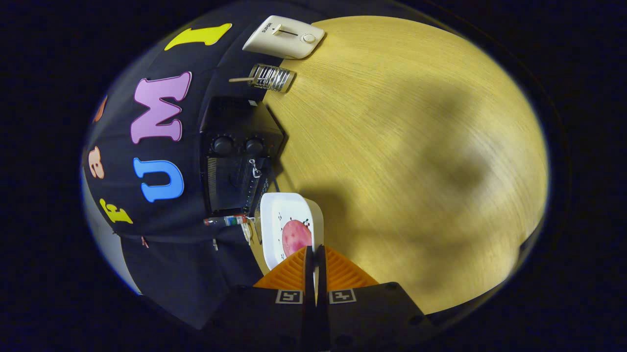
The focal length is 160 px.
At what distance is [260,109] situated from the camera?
1.161ft

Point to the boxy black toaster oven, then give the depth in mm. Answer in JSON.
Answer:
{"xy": [237, 156], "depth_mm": 292}

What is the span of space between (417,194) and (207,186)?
0.42 metres

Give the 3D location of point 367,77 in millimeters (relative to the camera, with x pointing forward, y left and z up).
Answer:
(173, -71, 172)

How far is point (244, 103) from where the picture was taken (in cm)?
34.6

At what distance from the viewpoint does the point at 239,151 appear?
0.29m

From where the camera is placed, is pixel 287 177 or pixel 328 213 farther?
pixel 287 177

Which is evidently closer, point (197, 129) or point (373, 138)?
point (373, 138)

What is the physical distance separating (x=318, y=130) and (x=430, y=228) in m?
0.24

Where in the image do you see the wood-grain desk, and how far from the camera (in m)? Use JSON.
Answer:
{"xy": [402, 147], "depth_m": 0.166}

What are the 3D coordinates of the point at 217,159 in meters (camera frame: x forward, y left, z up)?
(0.280, 0.205, 0.055)

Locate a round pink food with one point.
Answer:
[295, 235]

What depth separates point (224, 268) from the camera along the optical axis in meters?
0.79

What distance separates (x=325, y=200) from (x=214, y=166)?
0.25m

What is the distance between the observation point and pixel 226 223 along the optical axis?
540 millimetres

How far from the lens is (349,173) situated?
9.09 inches

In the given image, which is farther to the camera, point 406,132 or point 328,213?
point 328,213

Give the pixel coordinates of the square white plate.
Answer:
[274,219]

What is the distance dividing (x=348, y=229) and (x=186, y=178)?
83.4 cm

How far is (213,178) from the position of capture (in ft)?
1.05

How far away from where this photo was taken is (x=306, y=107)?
27.8cm
